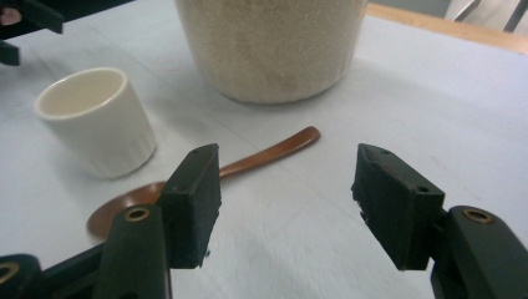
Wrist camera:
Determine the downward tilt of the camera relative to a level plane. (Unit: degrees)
47
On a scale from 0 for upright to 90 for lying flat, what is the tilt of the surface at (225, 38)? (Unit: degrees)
1
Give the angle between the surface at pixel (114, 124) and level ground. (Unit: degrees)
88
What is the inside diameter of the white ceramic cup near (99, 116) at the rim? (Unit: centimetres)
6
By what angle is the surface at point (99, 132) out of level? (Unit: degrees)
88
